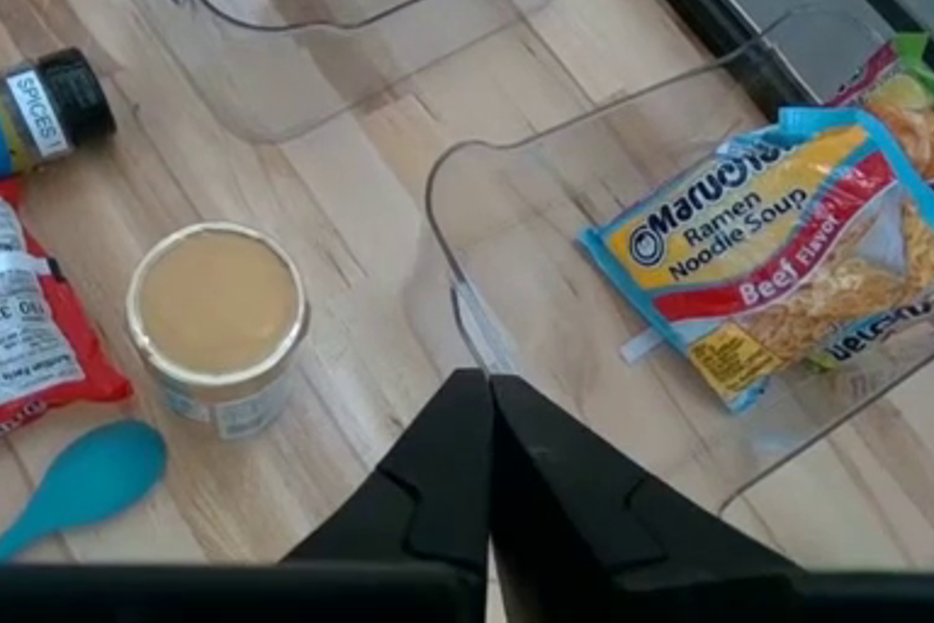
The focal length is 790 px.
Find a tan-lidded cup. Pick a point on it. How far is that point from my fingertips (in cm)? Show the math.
Where the fingertips would meet: at (492, 404), depth ~ 10.9 cm
Tan-lidded cup: at (234, 400), depth ~ 27.5 cm
Forward = object depth - fingertip depth = 27.5 - 10.9 = 16.6 cm
Right of the fingertips ~ -7.3 cm
Down from the fingertips ~ 2.7 cm
Distance = sqrt(forward**2 + right**2 + down**2) = sqrt(16.6**2 + (-7.3)**2 + 2.7**2) = 18.3 cm
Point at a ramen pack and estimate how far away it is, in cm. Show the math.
Location: (796, 239)
Edge pixels: (664, 340), (921, 177)
Size in the image = sqrt((921 - 664)**2 + (340 - 177)**2) = 304 px
Actual size ~ 13.3 cm
Depth = focal length * actual size / size in the image = 790 * 13.3 / 304 = 34.6 cm
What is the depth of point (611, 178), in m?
0.45
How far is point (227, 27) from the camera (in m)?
0.32
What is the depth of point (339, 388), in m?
0.37
